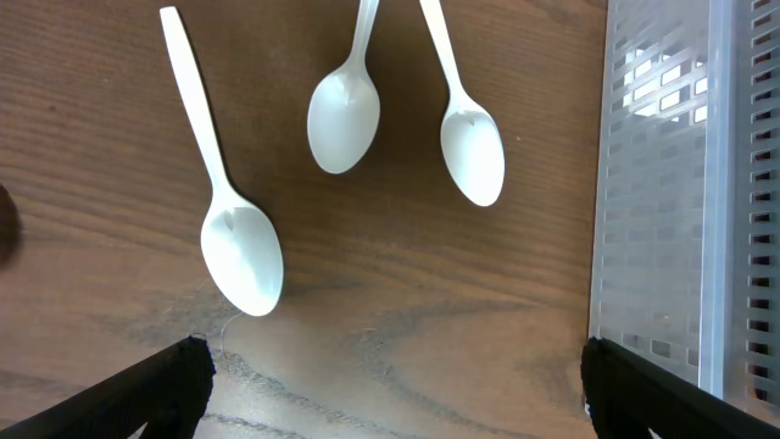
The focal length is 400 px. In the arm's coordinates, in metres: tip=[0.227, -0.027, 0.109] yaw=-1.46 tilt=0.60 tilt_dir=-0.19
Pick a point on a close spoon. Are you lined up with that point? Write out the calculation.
Close spoon: at (239, 242)
Where the gripper would land if it went straight down: (346, 307)
Gap right in the image ≈ -0.056 m
Gap up in the image ≈ 0.033 m
Image right, in the arm's axes = (cos(yaw), sin(yaw)) = (cos(-1.46), sin(-1.46)) = (0.111, -0.994)
Image up, in the arm's axes = (-sin(yaw), cos(yaw)) = (0.994, 0.111)
Move = gap right × image right + gap up × image up = -0.056 × (0.111, -0.994) + 0.033 × (0.994, 0.111) = (0.027, 0.059) m
Target = tip + move = (0.227, -0.027) + (0.027, 0.059) = (0.254, 0.032) m
Distance to move = √(0.027² + 0.059²) = 0.065 m
Lined up (within 0.02 m)? 0.065 ≥ 0.02, so no
